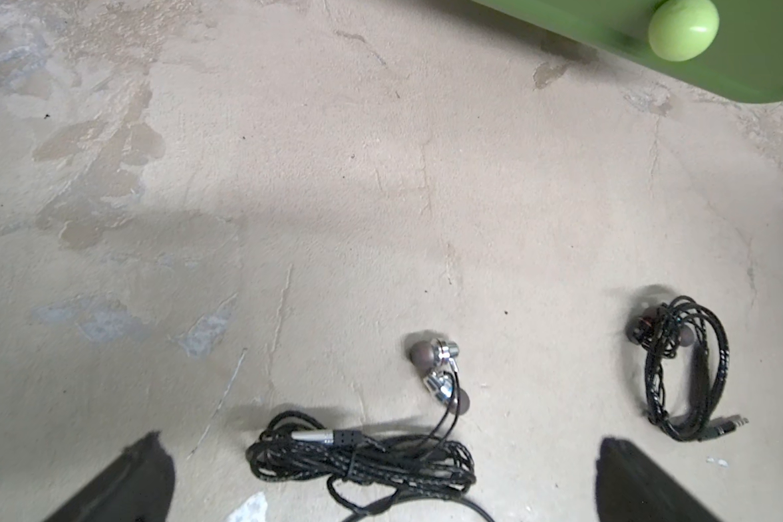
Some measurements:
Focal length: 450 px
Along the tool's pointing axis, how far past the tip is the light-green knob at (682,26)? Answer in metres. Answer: 0.120 metres.
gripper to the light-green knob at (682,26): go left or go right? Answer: Right, no doubt.
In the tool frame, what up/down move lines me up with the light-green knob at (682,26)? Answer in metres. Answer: It's 0.069 metres up.
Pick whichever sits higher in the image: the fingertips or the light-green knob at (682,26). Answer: In the image, the light-green knob at (682,26) appears higher than the fingertips.
